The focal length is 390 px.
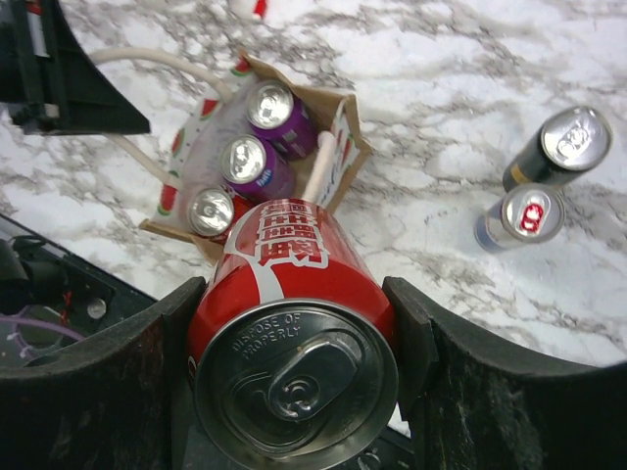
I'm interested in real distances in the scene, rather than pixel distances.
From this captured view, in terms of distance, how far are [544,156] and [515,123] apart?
16.4 centimetres

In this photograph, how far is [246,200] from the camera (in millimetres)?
436

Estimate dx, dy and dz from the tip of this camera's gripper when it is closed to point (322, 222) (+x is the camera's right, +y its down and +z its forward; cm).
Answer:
(1.0, -2.4, 0.7)

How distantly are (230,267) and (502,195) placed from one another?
0.43 m

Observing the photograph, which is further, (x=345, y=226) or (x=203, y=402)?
(x=345, y=226)

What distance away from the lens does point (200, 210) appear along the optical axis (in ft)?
1.36

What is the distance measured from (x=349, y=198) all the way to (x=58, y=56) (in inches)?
13.04

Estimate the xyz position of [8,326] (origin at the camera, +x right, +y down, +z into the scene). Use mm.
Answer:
(-473, 138, 587)

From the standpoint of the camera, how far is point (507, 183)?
43.7 cm

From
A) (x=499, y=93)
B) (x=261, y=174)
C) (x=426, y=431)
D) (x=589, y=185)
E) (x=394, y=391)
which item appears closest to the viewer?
(x=426, y=431)

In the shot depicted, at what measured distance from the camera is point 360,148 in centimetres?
48.7

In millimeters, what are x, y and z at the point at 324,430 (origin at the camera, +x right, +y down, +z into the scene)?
(3, 53, 105)

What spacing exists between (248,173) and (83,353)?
34.9 centimetres

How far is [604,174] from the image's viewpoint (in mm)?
442

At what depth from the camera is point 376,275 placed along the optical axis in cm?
48.4

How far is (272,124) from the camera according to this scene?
0.41 metres

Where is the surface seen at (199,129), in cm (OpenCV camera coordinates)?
(-12.4, -11.4, 41.0)

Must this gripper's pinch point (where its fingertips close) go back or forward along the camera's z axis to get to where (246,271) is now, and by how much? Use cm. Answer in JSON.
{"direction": "back", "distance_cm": 3.9}

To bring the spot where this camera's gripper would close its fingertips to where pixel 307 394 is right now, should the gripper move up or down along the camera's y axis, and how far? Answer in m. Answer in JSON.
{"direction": "down", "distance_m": 0.022}

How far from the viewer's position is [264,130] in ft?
1.36

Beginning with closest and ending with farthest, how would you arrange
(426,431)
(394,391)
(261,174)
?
(426,431) → (394,391) → (261,174)

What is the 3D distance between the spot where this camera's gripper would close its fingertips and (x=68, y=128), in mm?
262

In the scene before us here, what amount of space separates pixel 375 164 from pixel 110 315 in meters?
0.43

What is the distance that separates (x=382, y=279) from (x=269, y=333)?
15.67 inches

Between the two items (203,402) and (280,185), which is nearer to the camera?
(203,402)

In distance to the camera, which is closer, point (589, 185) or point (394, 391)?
point (394, 391)

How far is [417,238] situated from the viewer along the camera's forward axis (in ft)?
1.57
